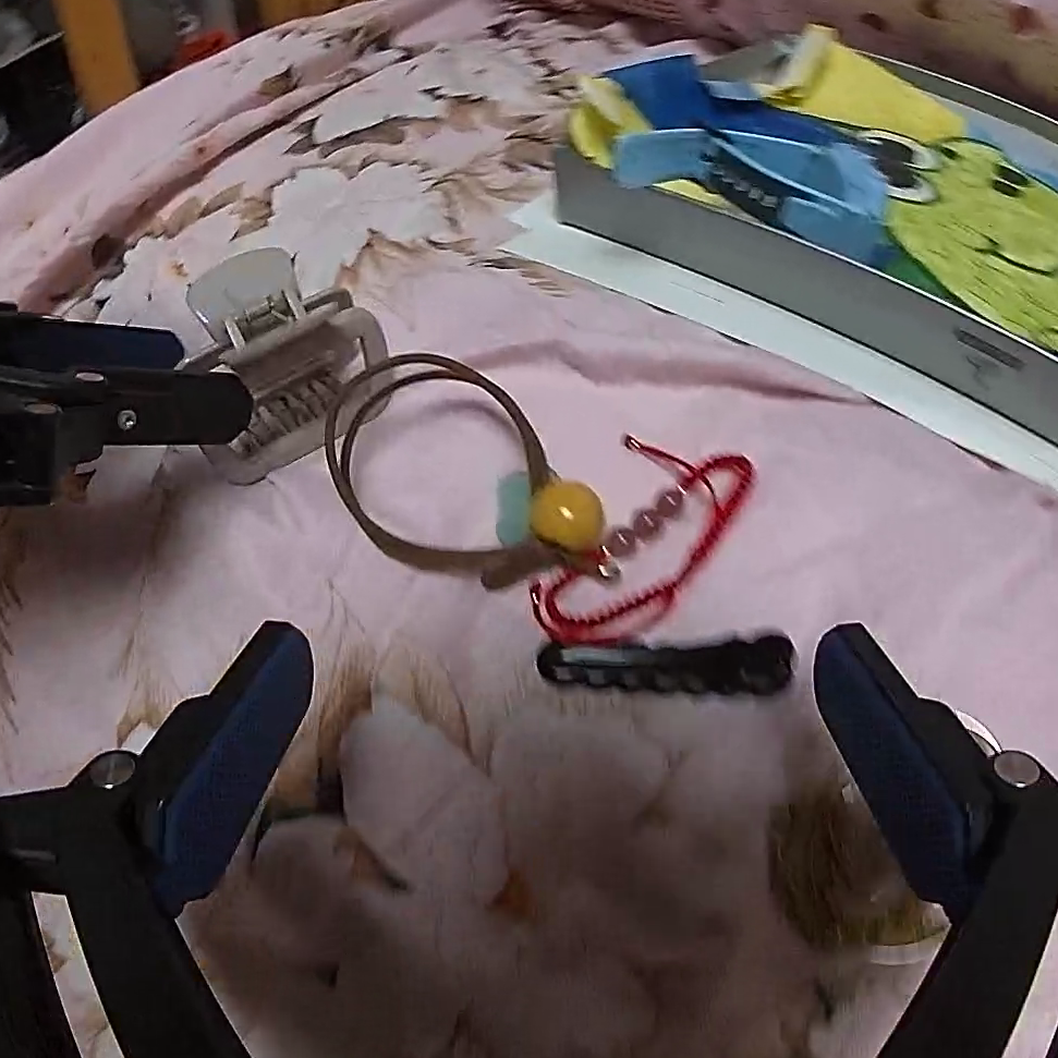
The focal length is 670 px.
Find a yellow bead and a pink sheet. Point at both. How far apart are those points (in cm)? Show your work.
Yellow bead: pixel (564, 511), depth ≈ 16.0 cm
Pink sheet: pixel (588, 934), depth ≈ 10.5 cm
Difference in the image plane ≈ 7.9 cm
Depth difference = 16.0 - 10.5 = 5.5 cm
Total distance = sqrt(difference in the image plane^2 + depth difference^2) = sqrt(7.9^2 + 5.5^2) = 9.6 cm
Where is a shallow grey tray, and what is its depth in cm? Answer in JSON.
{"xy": [928, 333], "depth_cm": 18.8}
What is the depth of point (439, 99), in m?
0.379
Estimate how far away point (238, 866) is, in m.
0.109
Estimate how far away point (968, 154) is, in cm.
31.3
